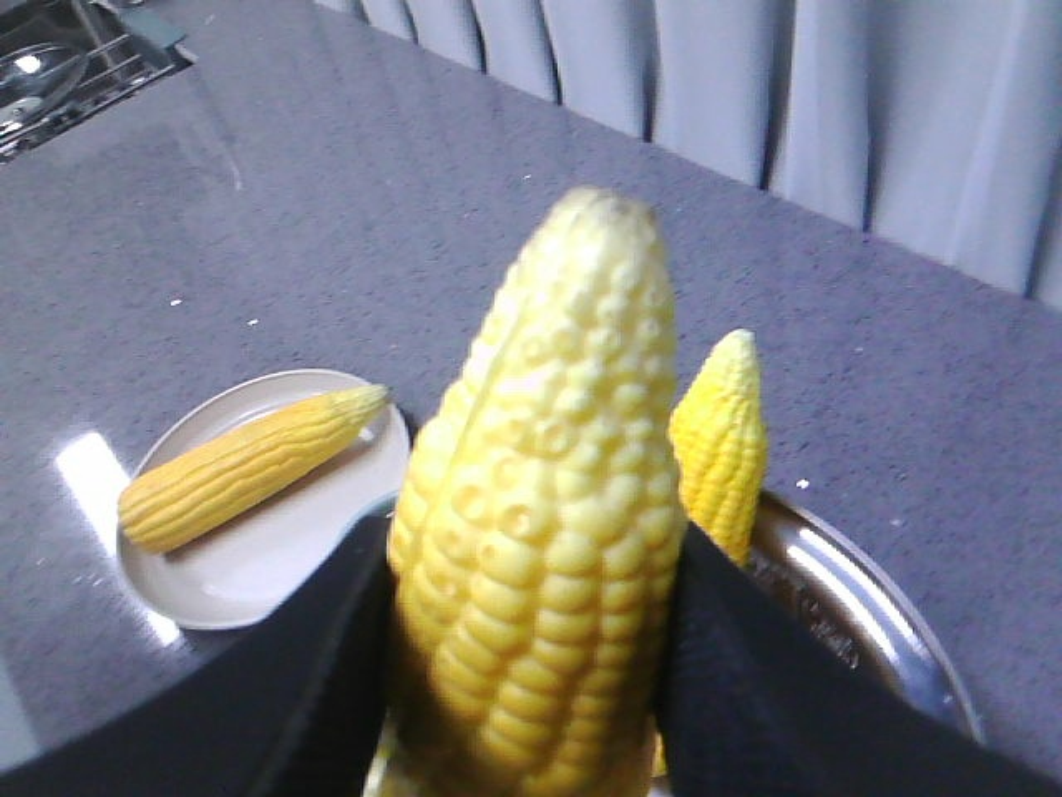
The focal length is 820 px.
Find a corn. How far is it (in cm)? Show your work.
Pixel: (186, 497)
Edge pixels: (237, 426), (271, 493)
Apparent size = sqrt((271 - 237)**2 + (493 - 426)**2) = 75 px
True size ~ 4.8 cm
Distance = focal length * true size / apparent size = 820 * 4.8 / 75 = 52.5 cm
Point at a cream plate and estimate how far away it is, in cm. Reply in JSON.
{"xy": [229, 576], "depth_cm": 51.1}
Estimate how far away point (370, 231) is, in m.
0.751
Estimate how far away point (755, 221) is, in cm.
65.9
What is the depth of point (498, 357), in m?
0.099
